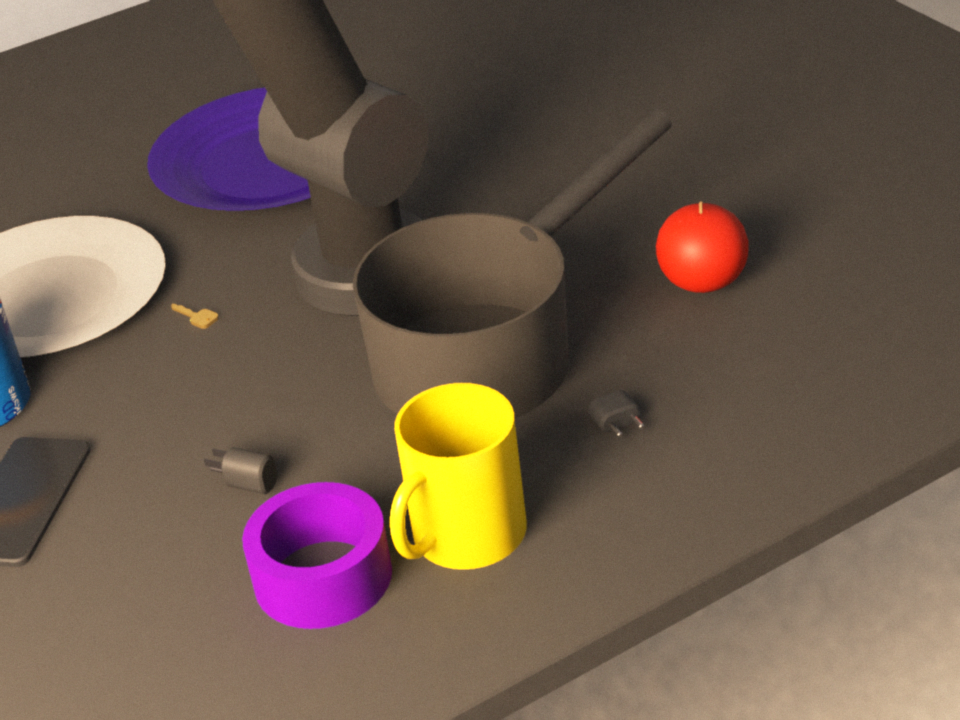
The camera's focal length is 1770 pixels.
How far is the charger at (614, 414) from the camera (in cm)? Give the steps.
Physical span ≈ 3.6 cm
Edge pixels: (596, 421), (638, 406)
Span in pixels = √((638 - 596)² + (421 - 406)²) = 45 px
Distance = focal length · physical span / span in pixels = 1770 · 3.6 / 45 = 141.6 cm
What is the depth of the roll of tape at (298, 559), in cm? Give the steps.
Physical span ≈ 9.8 cm
Edge pixels: (250, 572), (386, 538)
Span in pixels = √((386 - 250)² + (572 - 538)²) = 140 px
Distance = focal length · physical span / span in pixels = 1770 · 9.8 / 140 = 123.9 cm
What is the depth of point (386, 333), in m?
1.377
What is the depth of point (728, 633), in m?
2.085
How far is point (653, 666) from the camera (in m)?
2.057
